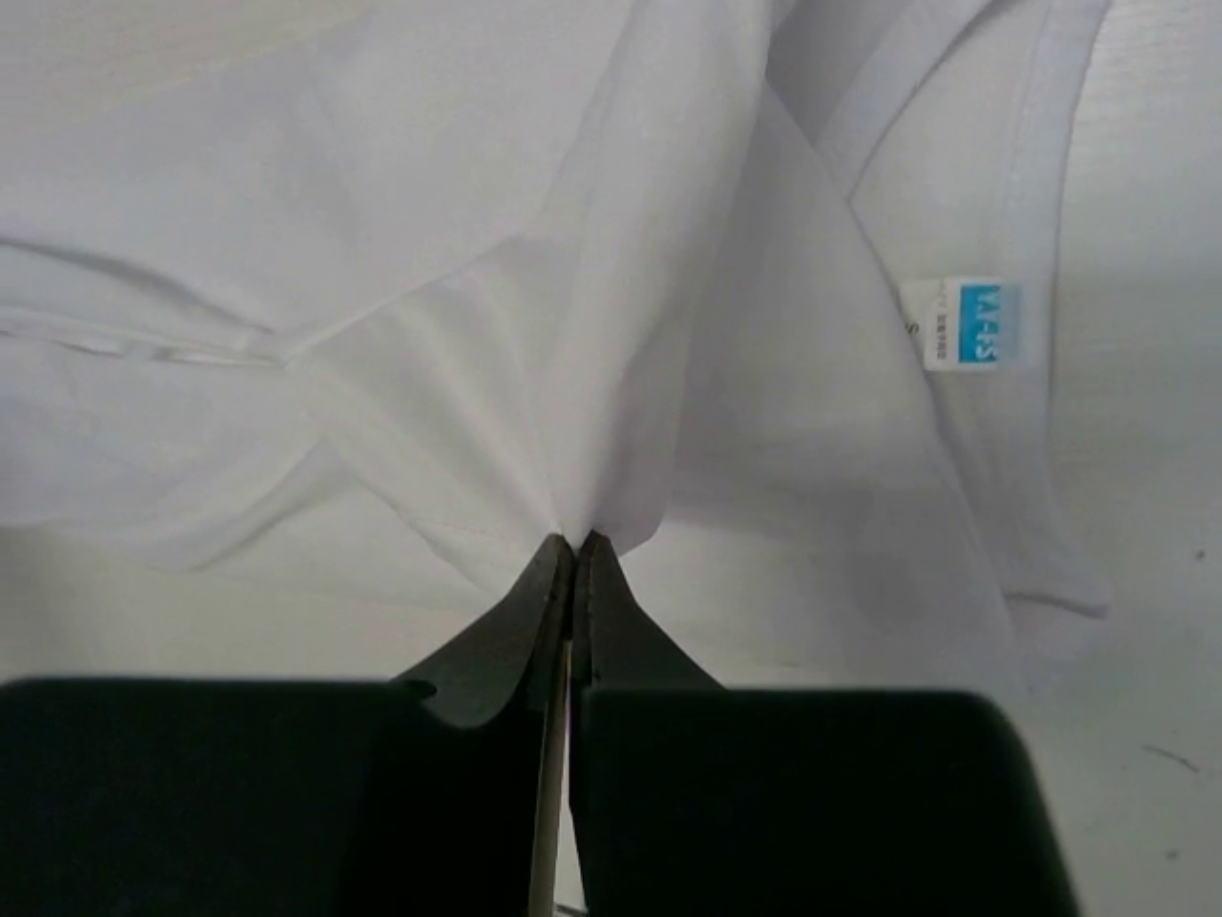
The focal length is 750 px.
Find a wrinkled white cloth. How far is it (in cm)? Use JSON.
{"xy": [426, 287], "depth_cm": 26.7}
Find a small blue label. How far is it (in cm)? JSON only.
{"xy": [978, 297], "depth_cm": 20.0}
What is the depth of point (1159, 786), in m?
0.23
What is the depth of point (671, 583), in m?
0.27
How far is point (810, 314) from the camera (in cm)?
21.9
